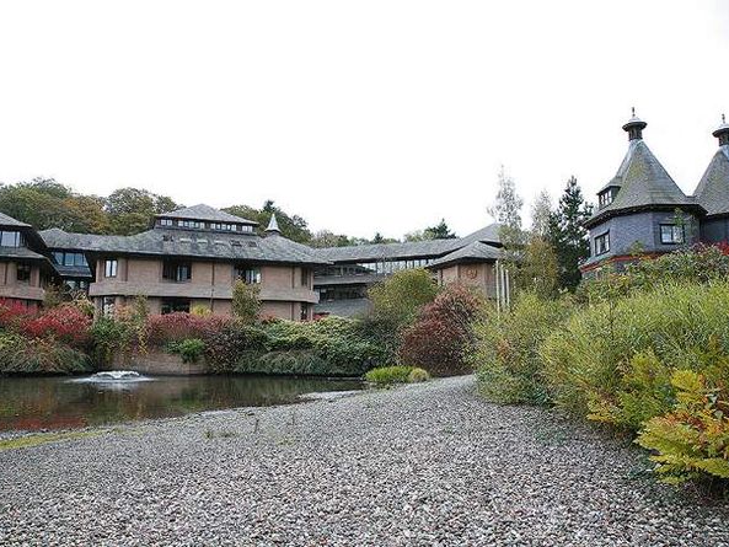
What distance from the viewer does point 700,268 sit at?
13365mm

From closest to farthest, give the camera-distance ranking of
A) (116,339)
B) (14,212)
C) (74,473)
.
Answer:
(74,473) < (116,339) < (14,212)

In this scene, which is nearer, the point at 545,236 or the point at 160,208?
the point at 545,236

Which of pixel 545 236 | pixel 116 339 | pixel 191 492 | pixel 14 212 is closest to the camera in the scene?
pixel 191 492

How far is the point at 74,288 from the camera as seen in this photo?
50.3 meters

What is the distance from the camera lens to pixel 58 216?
59.7 metres

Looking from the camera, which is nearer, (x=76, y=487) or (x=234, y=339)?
(x=76, y=487)

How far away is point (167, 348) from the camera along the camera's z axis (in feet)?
104

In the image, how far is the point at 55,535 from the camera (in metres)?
5.27

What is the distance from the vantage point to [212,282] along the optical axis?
40826 mm

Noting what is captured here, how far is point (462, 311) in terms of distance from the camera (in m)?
24.3

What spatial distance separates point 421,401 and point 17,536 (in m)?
8.40

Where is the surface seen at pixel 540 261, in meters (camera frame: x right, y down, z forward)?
(9.33, -0.65, 32.20)

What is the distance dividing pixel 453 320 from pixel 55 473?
18.0m

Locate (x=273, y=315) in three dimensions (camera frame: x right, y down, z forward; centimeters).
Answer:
(-626, 287, 4125)

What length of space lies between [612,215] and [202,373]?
23.3 m

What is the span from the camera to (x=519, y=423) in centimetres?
876

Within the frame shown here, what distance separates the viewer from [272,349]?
32.3 metres

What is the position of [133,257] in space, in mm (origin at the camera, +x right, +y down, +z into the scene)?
(-15017, -1035, 38824)

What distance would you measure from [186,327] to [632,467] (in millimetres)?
28785

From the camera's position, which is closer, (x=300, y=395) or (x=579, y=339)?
(x=579, y=339)

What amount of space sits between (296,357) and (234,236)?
16.3m

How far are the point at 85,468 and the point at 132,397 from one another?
12550mm
